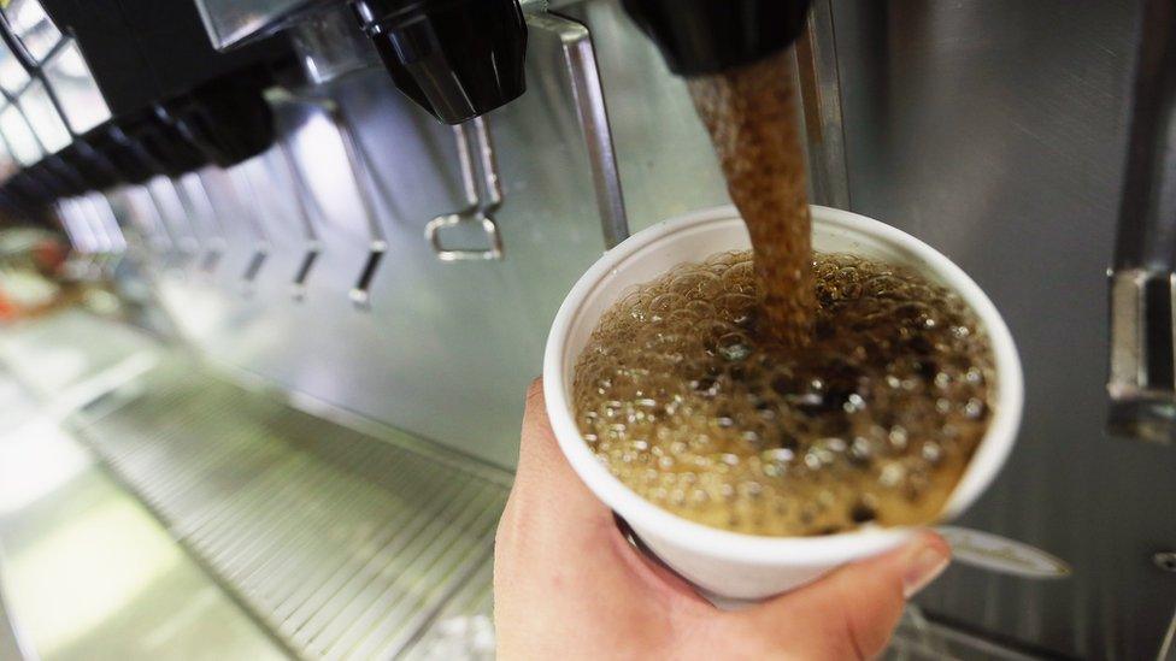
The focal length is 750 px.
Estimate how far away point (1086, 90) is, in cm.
18.6
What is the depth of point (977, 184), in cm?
21.0
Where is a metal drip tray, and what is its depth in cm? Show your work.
Pixel: (309, 513)
Opposite edges: (92, 408), (486, 600)
Size in pixels = √((486 − 92)² + (600 − 408)²) = 438 px
Actual size ≈ 25.0 cm
Distance from the camera = focal length × actual size ÷ size in pixels = 750 × 25.0 ÷ 438 = 42.8 cm
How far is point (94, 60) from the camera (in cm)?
24.8
